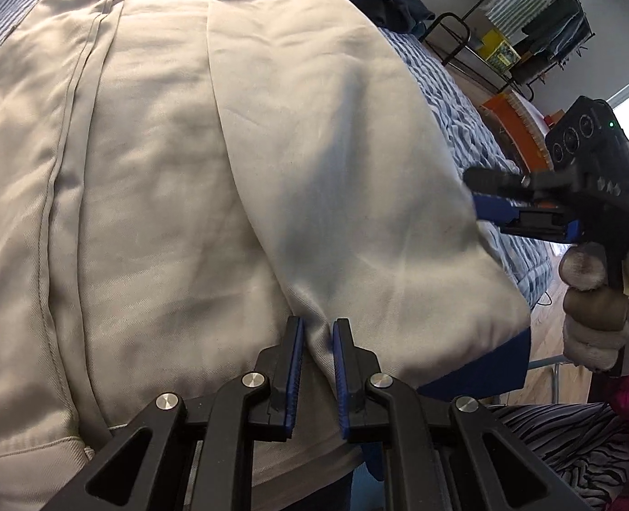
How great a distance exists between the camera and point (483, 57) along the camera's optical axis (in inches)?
56.50

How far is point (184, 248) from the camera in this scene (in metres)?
0.120

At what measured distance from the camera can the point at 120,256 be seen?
10.6 centimetres

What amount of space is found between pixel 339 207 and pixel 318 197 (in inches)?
0.55

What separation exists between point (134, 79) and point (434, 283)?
0.776 ft

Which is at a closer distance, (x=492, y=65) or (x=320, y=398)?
(x=320, y=398)

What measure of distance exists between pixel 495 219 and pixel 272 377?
0.172 metres

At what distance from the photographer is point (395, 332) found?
0.139 metres

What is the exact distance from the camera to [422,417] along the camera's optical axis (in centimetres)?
6.2

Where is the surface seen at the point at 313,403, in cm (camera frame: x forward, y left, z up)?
(11.8, 0.1, -6.9)

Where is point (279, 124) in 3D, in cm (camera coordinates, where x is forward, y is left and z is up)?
(15.8, 2.2, 8.1)

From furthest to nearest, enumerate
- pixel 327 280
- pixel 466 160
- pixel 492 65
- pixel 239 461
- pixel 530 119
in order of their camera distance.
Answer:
1. pixel 492 65
2. pixel 530 119
3. pixel 466 160
4. pixel 327 280
5. pixel 239 461

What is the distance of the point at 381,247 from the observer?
15.7 cm

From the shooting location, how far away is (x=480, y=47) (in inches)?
53.61

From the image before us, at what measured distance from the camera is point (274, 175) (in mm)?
143

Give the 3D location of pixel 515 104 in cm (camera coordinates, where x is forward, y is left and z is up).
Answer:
(114.1, -117.4, 89.0)

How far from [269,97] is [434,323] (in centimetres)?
17.7

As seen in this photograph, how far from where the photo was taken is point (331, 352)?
12.4cm

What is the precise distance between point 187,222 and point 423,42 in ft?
7.458

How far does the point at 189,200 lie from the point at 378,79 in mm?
164

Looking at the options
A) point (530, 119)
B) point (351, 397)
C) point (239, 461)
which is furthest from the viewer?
point (530, 119)

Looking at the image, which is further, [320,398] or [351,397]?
[320,398]

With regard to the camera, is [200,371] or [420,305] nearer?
[200,371]
